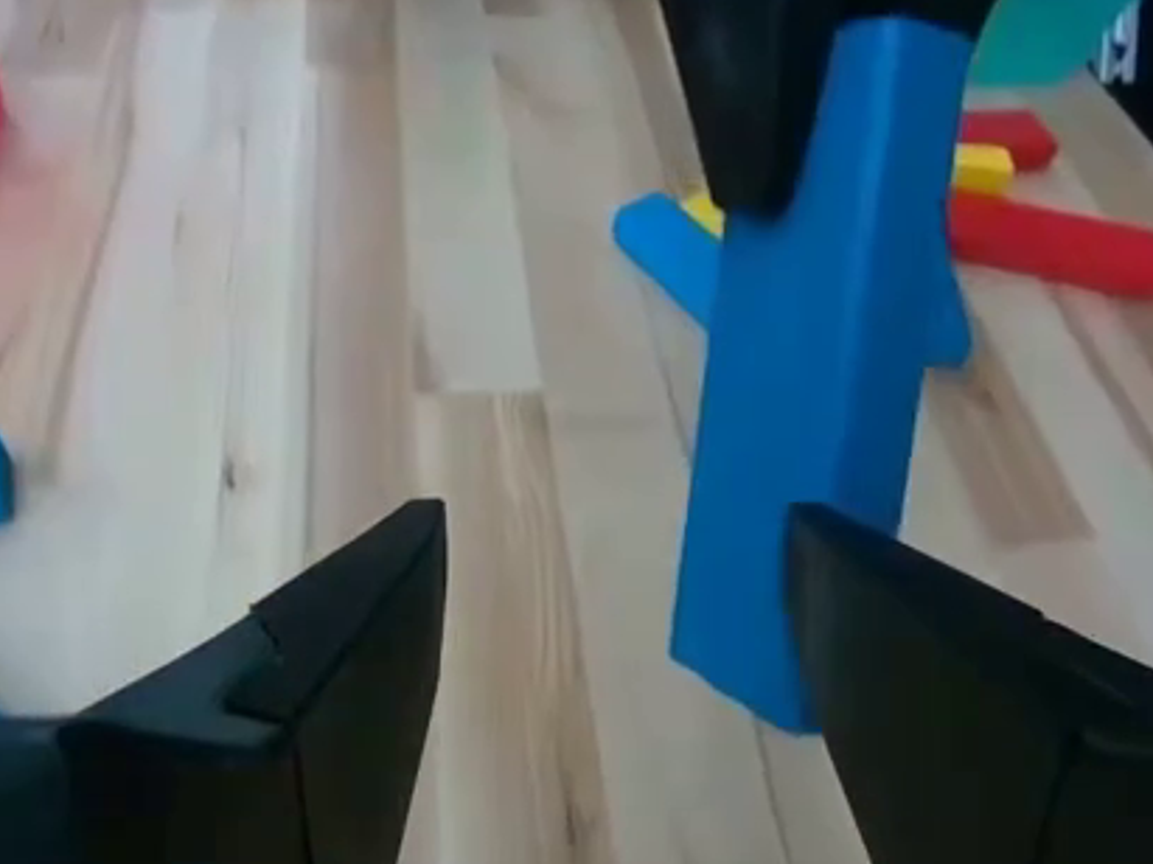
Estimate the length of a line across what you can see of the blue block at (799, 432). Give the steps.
Actual size ≈ 8.9 cm
Opposite edges: (741, 701), (891, 19)
Apparent size = √((891 - 741)² + (701 - 19)²) = 698 px
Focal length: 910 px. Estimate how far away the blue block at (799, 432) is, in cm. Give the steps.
Depth = focal length × actual size / apparent size = 910 × 8.9 / 698 = 11.6 cm
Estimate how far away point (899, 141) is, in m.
0.11
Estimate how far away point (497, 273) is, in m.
0.35
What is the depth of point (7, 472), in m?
0.27
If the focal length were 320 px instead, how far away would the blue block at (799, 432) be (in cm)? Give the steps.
Depth = focal length × actual size / apparent size = 320 × 8.9 / 698 = 4.1 cm
